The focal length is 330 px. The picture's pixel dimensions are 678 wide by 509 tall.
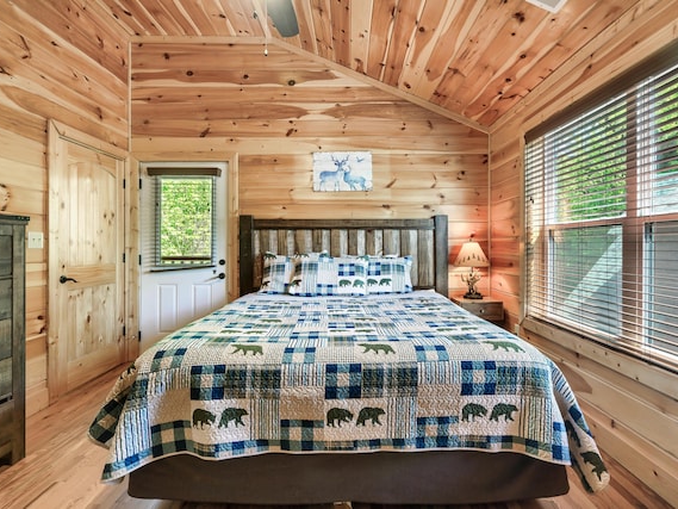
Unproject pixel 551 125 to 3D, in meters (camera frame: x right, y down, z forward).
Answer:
(1.53, -0.93, 2.35)

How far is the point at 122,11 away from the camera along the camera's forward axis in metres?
3.02

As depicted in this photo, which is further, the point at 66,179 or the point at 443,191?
the point at 443,191

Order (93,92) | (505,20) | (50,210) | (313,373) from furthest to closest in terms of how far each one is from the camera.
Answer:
(93,92) → (50,210) → (505,20) → (313,373)

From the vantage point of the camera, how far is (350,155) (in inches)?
133

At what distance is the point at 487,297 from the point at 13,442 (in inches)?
142

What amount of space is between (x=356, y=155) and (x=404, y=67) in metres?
0.89

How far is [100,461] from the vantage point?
1.81 meters

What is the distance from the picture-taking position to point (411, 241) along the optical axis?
10.9 ft

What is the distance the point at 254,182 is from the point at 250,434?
2.61 meters

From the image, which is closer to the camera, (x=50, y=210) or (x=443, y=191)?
(x=50, y=210)

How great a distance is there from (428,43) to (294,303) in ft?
7.31

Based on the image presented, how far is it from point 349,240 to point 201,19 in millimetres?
2475

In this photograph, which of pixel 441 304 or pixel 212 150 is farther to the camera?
pixel 212 150

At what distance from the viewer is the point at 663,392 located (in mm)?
1505

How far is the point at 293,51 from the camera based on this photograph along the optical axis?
11.1ft

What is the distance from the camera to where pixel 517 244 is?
289cm

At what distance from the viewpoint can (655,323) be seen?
1.61 metres

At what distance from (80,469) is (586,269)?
312cm

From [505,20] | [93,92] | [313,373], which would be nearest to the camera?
[313,373]

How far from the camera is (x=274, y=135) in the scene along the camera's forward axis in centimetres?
340

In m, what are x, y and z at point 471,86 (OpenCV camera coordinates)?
(1.15, -1.46, 2.85)

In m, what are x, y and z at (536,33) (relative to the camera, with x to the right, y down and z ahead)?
(1.25, -1.39, 2.07)
